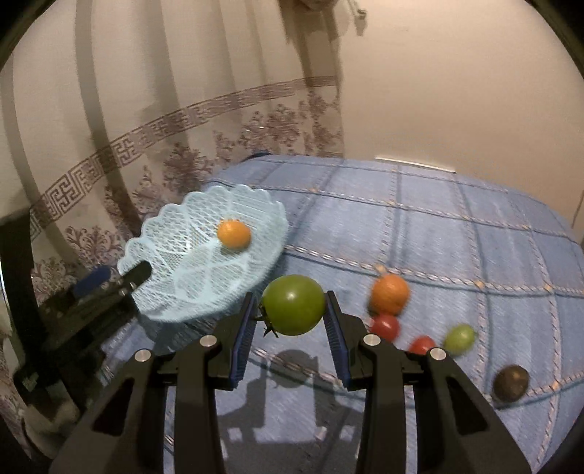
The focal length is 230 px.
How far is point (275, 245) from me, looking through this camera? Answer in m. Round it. 0.23 m.
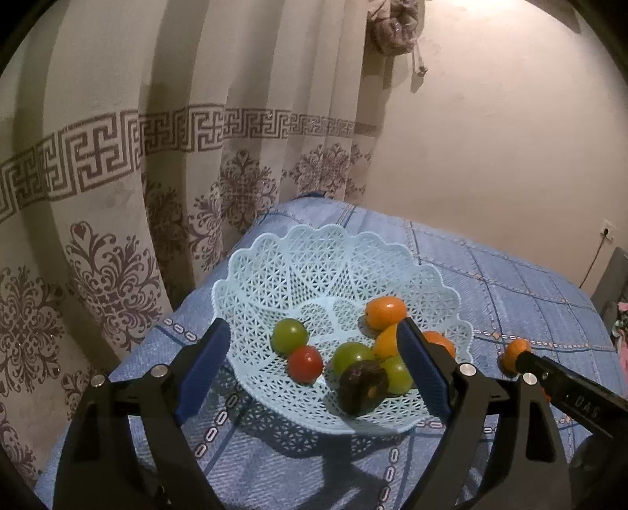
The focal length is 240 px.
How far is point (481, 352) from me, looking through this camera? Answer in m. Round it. 0.21 m.
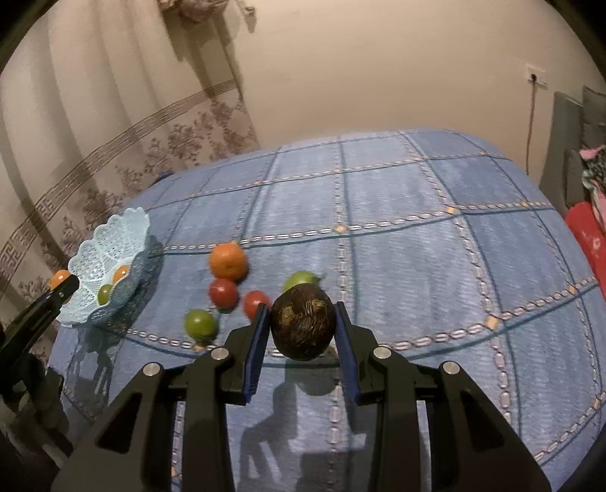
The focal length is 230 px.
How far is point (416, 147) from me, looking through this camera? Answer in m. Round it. 0.33 m.
